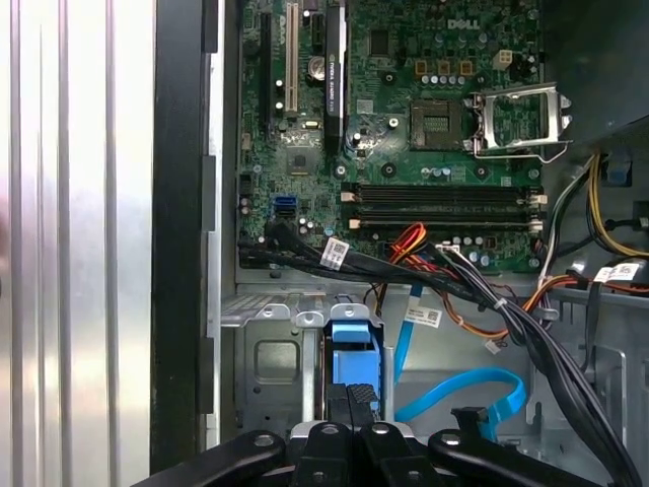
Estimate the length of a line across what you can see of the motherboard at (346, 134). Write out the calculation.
Actual size: about 24.1 cm
Opposite edges: (240, 133), (538, 137)
Size in the image = sqrt((538 - 240)^2 + (137 - 133)^2) = 298 px
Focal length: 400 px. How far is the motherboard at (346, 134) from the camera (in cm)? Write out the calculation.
Distance = focal length * actual size / size in the image = 400 * 24.1 / 298 = 32.3 cm
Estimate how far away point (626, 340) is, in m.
0.235
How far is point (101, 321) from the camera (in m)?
0.336
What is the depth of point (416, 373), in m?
0.337
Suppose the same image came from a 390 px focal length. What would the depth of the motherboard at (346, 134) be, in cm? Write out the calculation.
Distance = focal length * actual size / size in the image = 390 * 24.1 / 298 = 31.5 cm
